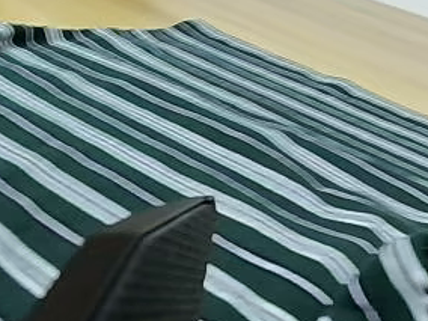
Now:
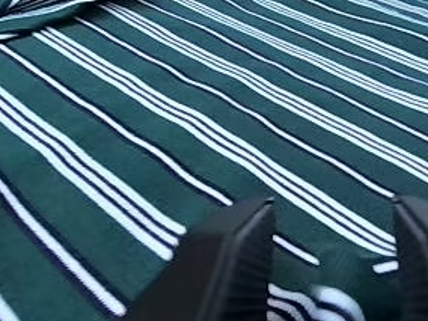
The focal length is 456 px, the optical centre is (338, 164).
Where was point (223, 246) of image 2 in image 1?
on the gripper
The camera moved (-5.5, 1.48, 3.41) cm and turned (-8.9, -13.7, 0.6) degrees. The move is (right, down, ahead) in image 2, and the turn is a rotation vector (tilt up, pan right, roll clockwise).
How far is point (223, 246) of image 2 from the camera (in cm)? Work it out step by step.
Match in image 1: it moves with the camera, so can't triangulate
Depth by eye ≈ 7.6 cm
